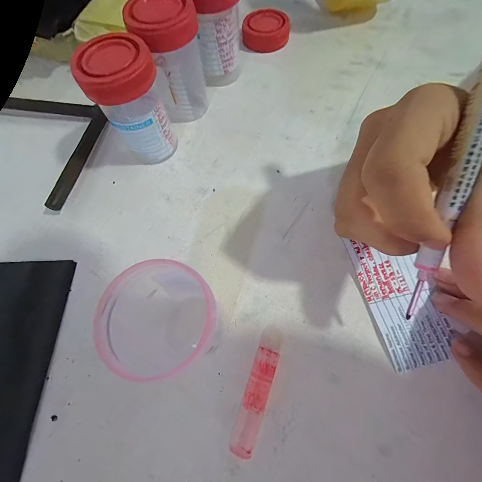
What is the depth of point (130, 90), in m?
0.146
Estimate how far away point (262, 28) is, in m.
0.222
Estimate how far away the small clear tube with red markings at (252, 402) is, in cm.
12.2
